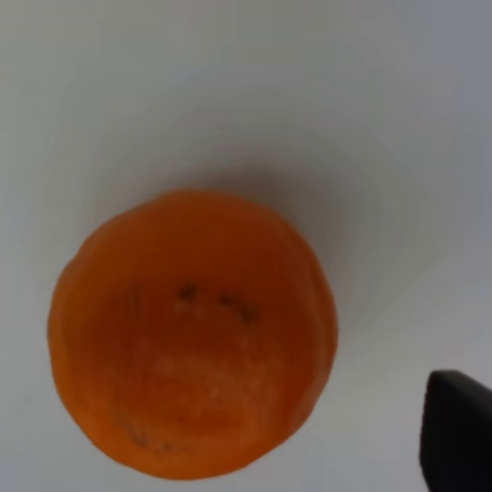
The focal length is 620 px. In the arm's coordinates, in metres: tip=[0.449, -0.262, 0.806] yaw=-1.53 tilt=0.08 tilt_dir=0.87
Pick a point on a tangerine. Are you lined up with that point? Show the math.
Tangerine: pixel (193, 332)
Spot straight below the gripper: (194, 340)
Offset right in the picture: about 0.000 m
Offset up in the picture: about 0.001 m
Picture right, in the arm's axes = (cos(yaw), sin(yaw)) = (cos(-1.53), sin(-1.53)) = (0.041, -0.999)
Picture up, in the arm's axes = (-sin(yaw), cos(yaw)) = (0.999, 0.041)
Move = offset right * picture right + offset up * picture up = 0.000 * (0.041, -0.999) + 0.001 * (0.999, 0.041) = (0.001, 0.000) m
Target = tip + move = (0.449, -0.262) + (0.001, 0.000) = (0.450, -0.262) m
Distance to move = sqrt(0.001^2 + 0.000^2) = 0.001 m
Lined up (within 0.02 m)? 0.001 < 0.02, so yes
